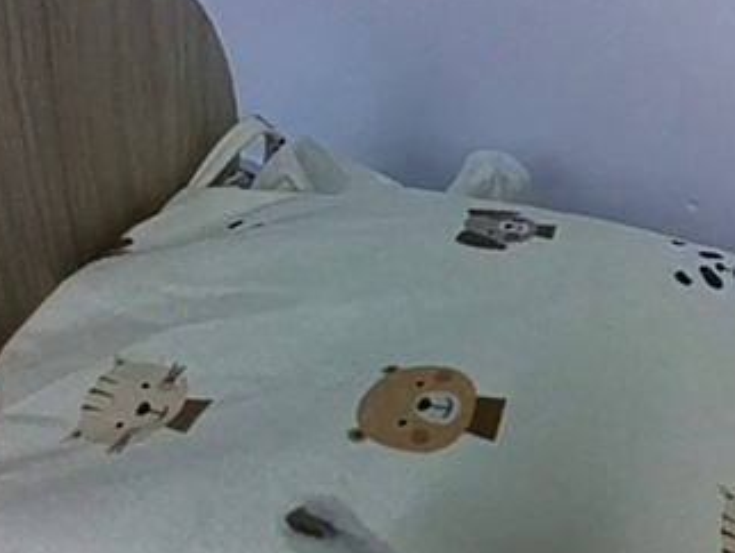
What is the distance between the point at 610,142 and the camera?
18.02 inches

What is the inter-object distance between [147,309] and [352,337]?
0.201 ft

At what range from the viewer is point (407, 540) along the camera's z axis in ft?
0.458

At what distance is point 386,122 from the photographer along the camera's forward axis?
549mm

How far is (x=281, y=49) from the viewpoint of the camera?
570 mm

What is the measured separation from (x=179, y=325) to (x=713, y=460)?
0.441ft

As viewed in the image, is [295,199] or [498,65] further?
[498,65]

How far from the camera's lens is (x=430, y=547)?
0.455 feet

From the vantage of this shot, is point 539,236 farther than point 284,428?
Yes

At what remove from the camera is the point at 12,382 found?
192 mm

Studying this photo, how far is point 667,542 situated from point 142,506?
104 mm

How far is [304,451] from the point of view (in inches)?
6.20

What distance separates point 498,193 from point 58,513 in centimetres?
32.0

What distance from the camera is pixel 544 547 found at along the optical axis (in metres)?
0.140

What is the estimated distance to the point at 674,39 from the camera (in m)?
0.403

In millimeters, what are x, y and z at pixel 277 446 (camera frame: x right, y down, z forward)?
(-19, 35, 159)

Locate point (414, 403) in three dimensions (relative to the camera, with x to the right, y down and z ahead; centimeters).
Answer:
(1.0, 2.7, 16.8)

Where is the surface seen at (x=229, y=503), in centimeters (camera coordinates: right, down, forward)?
(-2.7, 4.4, 14.7)

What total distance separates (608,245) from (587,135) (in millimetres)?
262

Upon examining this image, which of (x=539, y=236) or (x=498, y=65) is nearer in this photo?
(x=539, y=236)

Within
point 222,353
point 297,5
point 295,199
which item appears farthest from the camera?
point 297,5

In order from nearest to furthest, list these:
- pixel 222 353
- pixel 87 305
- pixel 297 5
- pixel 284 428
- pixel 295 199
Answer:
pixel 284 428
pixel 222 353
pixel 87 305
pixel 295 199
pixel 297 5

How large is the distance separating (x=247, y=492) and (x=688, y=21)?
0.364m
